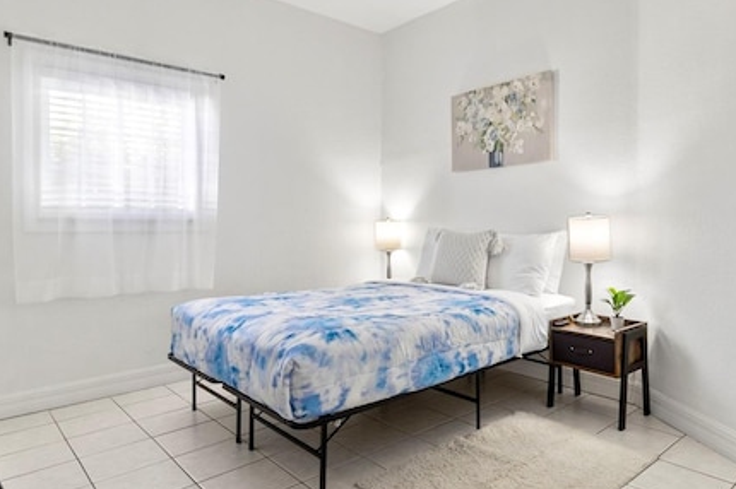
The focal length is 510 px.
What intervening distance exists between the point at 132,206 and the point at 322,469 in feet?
7.68

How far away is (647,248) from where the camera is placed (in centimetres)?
282

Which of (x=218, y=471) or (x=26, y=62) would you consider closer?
(x=218, y=471)

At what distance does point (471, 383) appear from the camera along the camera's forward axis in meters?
3.59

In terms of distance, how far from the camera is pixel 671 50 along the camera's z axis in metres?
2.57

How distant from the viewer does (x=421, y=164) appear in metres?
4.52

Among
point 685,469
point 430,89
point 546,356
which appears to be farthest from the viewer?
point 430,89

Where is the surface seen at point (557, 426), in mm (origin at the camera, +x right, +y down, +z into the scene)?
(1050, 1007, 2705)

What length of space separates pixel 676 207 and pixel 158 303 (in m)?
3.39

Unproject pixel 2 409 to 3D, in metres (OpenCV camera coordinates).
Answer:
(-2.08, 0.95, 3.21)

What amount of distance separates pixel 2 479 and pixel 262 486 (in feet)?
3.82

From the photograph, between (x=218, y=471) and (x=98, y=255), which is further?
(x=98, y=255)

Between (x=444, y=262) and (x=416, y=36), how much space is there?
2.21 meters

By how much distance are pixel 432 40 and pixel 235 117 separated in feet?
5.89

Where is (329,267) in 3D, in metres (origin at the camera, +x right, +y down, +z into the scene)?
(-0.32, 0.21, 4.62)

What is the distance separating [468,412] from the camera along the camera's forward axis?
2.99 meters

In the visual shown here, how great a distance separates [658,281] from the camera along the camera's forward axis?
9.03ft

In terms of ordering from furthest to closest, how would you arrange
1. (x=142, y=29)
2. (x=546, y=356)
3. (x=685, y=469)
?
(x=142, y=29), (x=546, y=356), (x=685, y=469)

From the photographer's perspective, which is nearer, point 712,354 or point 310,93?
point 712,354

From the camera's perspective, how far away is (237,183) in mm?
4081

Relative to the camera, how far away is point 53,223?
3.34 meters

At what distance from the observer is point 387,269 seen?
15.8 ft

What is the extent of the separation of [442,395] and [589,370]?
1013 mm
